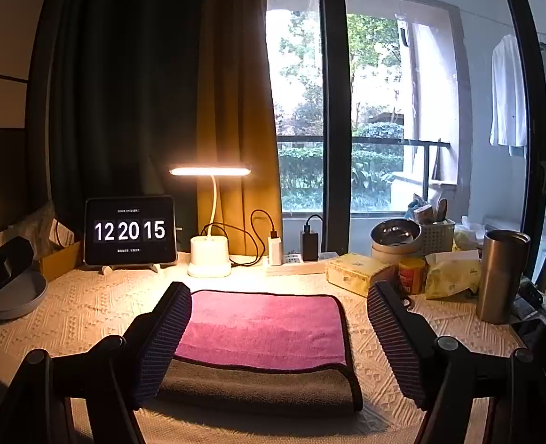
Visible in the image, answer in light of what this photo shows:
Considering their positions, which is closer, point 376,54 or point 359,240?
point 359,240

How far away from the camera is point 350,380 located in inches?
11.74

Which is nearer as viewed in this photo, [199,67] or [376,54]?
[199,67]

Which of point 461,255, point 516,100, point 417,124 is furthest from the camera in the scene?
point 417,124

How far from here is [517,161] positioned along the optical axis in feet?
5.373

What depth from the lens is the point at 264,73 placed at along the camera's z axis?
0.604m

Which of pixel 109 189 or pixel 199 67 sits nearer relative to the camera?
pixel 199 67

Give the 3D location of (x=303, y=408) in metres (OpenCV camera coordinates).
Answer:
(0.031, 0.204, 0.268)

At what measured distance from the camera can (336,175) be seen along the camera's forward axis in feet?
2.635

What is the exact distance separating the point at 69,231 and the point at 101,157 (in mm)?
228

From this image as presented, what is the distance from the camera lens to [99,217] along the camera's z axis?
66.4cm

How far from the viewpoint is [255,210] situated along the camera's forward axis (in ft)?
2.395

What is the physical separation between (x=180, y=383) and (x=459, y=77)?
8.504ft

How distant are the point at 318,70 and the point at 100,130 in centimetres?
67.1

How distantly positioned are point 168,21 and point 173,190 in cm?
47.0

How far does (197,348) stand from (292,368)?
0.144 meters

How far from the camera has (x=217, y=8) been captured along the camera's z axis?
0.572 metres

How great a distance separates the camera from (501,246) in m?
0.357

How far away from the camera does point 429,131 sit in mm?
2138

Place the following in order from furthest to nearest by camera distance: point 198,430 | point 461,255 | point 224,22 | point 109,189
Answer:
point 109,189
point 224,22
point 461,255
point 198,430

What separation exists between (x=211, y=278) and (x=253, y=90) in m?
0.448

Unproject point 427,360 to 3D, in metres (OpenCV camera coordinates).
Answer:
(0.045, 0.041, 0.070)

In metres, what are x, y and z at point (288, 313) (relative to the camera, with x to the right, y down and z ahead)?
(0.026, 0.164, 0.500)
